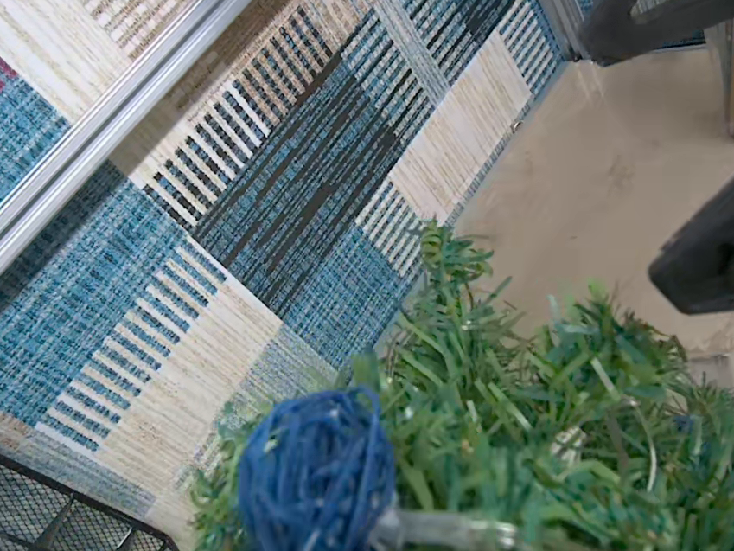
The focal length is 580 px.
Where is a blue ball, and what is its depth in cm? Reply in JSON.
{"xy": [318, 464], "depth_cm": 8.8}
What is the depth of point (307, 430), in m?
0.090
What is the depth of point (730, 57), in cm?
51.3
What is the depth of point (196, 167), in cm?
57.4
